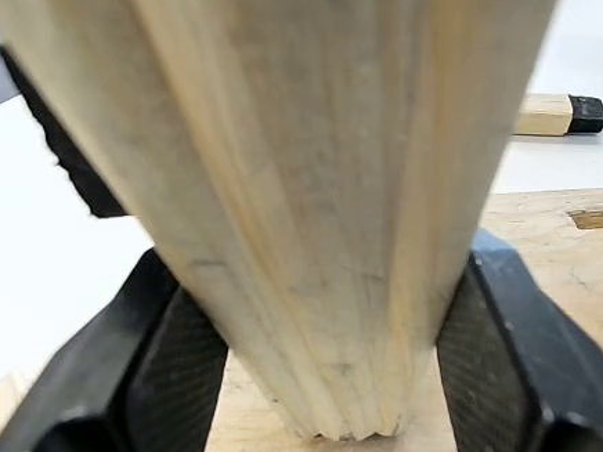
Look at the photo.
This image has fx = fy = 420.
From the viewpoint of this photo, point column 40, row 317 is 22 centimeters away.
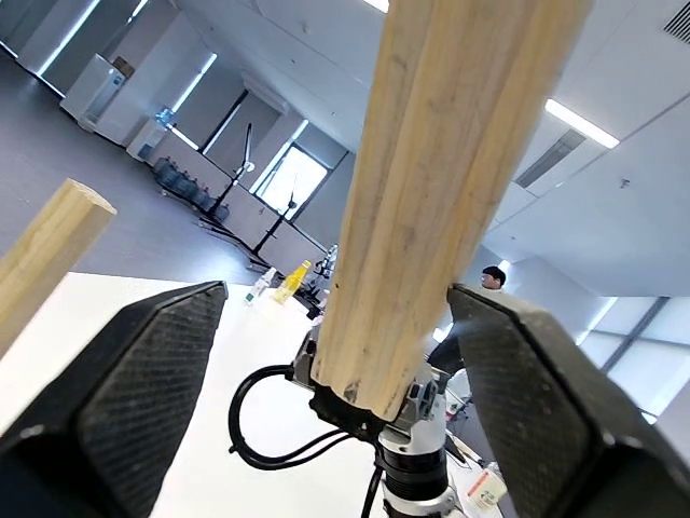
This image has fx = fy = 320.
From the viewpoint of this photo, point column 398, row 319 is 11 centimeters away.
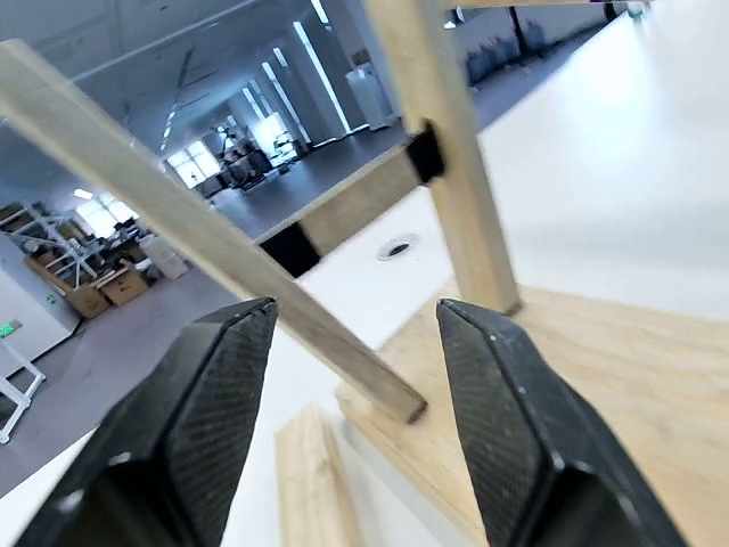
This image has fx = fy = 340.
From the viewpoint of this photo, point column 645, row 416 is 13 centimeters away.
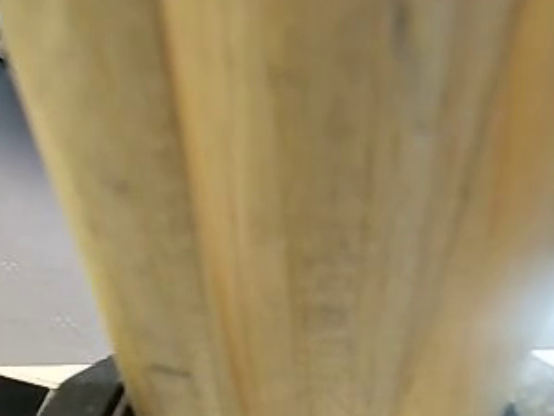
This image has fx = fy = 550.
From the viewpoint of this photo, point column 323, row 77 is 4 centimeters away.
